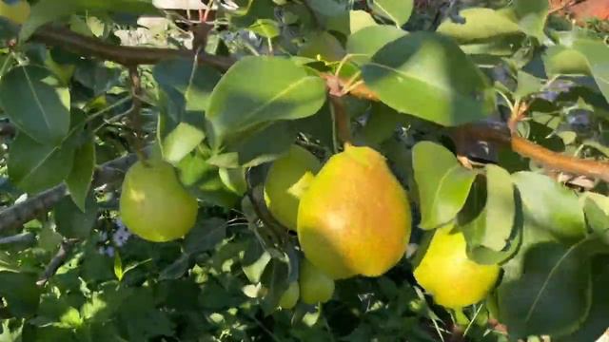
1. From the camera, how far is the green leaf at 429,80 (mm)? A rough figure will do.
798
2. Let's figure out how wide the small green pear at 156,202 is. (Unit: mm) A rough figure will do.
50
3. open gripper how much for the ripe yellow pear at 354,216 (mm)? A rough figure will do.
68
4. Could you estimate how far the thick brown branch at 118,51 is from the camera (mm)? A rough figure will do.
900
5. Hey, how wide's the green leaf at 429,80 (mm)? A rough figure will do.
51
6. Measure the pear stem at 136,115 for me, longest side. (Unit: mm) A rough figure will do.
75
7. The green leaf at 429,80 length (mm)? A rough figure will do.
79
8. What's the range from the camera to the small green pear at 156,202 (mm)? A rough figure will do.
947
